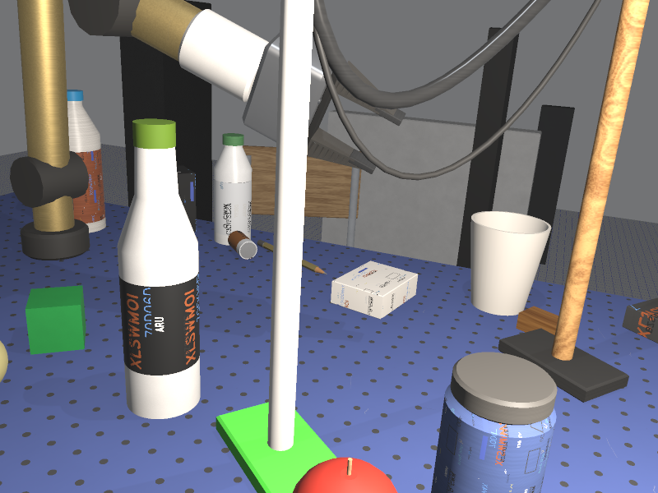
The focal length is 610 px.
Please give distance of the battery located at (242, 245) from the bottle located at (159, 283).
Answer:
around 38 cm
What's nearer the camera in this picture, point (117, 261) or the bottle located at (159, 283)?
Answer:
the bottle located at (159, 283)
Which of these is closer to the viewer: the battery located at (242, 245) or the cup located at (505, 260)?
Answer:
the cup
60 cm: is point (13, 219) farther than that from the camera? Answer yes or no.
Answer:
yes
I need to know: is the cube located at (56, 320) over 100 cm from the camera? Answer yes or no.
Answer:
no
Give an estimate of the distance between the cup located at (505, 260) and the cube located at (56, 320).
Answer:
around 47 cm
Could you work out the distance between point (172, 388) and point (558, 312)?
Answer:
around 47 cm
